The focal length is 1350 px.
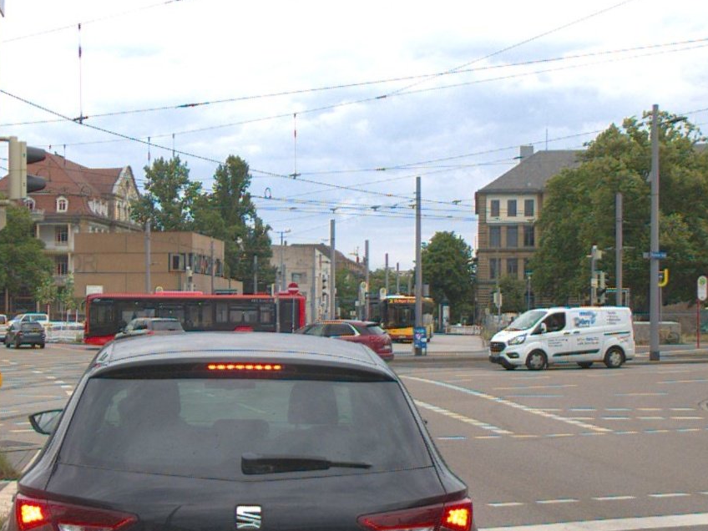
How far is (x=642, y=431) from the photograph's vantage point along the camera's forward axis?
21531 mm

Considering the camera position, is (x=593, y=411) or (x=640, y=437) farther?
(x=593, y=411)

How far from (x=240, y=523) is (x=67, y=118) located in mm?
23906

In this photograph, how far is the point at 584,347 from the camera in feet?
148

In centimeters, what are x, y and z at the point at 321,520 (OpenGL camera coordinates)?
(-10, -75, -412)

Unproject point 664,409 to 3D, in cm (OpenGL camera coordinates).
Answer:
(591, -263, -2627)

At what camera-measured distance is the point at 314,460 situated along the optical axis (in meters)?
4.29

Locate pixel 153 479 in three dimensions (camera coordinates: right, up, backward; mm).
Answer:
(-614, -626, -4082)

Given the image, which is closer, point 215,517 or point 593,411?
point 215,517

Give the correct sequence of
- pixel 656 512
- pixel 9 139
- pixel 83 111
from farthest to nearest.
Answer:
pixel 83 111 → pixel 9 139 → pixel 656 512

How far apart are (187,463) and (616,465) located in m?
12.3

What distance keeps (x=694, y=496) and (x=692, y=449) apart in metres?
5.46

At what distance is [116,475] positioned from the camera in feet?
13.8

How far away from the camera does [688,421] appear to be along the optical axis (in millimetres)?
23382

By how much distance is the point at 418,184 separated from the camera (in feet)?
204

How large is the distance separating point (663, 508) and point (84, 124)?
1857 centimetres

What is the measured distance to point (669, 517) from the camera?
11.3m

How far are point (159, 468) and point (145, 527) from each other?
191 millimetres

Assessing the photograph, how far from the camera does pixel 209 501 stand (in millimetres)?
4214

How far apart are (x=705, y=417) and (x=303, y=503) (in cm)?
2113

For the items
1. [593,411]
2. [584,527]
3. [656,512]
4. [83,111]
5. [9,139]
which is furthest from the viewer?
[83,111]

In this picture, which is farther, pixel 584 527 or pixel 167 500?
pixel 584 527

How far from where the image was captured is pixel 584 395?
29.9m
